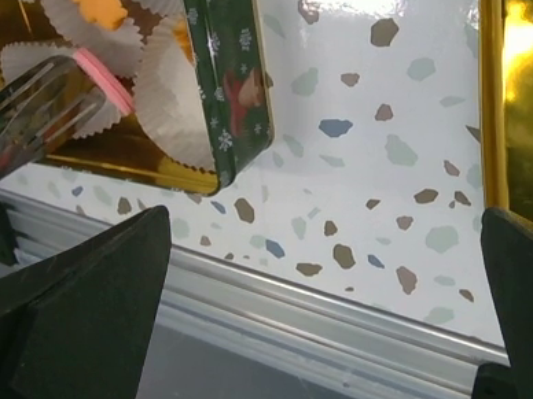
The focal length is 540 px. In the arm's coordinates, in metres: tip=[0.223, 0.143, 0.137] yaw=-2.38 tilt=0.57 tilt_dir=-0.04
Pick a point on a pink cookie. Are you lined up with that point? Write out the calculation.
Pink cookie: pixel (102, 80)
Spot straight below the gripper: (439, 77)
Gap right in the image ~ -0.181 m
Gap up in the image ~ -0.016 m
Image right, in the arm's axes = (cos(yaw), sin(yaw)) = (cos(-2.38), sin(-2.38)) = (-0.724, -0.690)
Image up, in the arm's axes = (-sin(yaw), cos(yaw)) = (0.690, -0.724)
Move = gap right * image right + gap up * image up = -0.181 * (-0.724, -0.690) + (-0.016) * (0.690, -0.724) = (0.120, 0.136) m
Goal = tip + move = (0.223, 0.143) + (0.120, 0.136) = (0.343, 0.279) m
Length of the move = sqrt(0.120**2 + 0.136**2) = 0.181 m
Lined up (within 0.02 m)? 0.181 >= 0.02, so no
